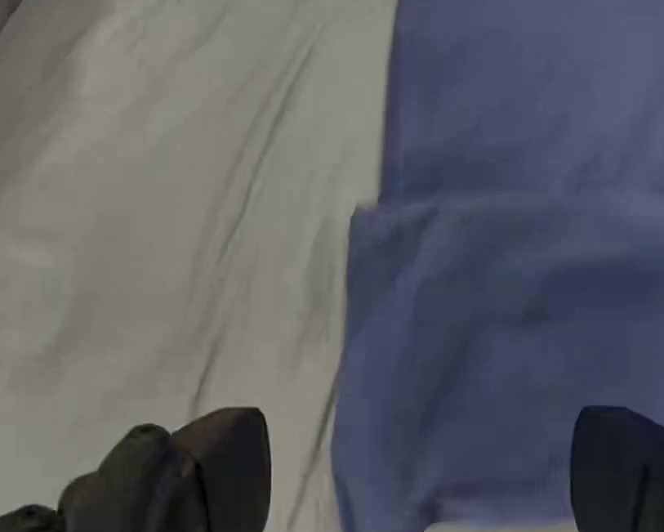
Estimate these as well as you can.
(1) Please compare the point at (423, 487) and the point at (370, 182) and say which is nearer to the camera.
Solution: point at (423, 487)
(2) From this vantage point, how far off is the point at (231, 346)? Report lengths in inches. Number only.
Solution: 8.0
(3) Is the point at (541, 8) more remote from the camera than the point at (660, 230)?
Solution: yes
